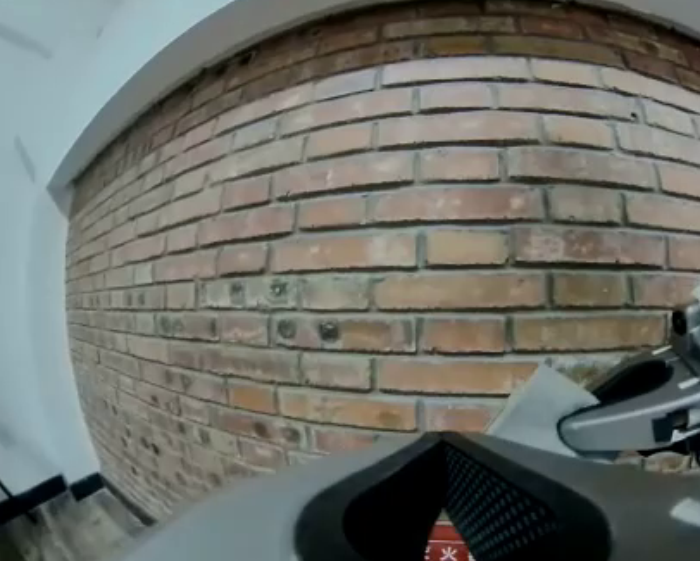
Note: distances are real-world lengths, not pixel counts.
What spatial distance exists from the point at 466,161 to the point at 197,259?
516 mm

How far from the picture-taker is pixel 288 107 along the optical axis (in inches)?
17.97

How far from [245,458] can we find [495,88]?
0.786m

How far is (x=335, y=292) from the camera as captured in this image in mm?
390

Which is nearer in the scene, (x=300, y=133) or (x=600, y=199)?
(x=600, y=199)

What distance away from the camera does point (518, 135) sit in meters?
0.292

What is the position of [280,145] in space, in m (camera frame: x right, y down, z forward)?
(-0.130, -0.233, 0.454)

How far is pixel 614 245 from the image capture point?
0.229m

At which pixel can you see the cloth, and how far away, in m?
[540, 408], 0.134 m

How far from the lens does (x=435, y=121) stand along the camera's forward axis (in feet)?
1.126

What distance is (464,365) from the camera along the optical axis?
0.307 metres

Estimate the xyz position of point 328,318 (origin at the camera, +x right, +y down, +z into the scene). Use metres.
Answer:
(-0.033, 0.055, 0.393)

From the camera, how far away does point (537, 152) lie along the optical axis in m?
0.280

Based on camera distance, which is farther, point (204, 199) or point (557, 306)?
point (204, 199)

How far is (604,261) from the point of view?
0.235 m

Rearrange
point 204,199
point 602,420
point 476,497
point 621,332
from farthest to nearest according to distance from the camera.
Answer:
point 204,199, point 621,332, point 602,420, point 476,497

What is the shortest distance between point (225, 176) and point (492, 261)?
50.5cm

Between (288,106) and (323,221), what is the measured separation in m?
0.249
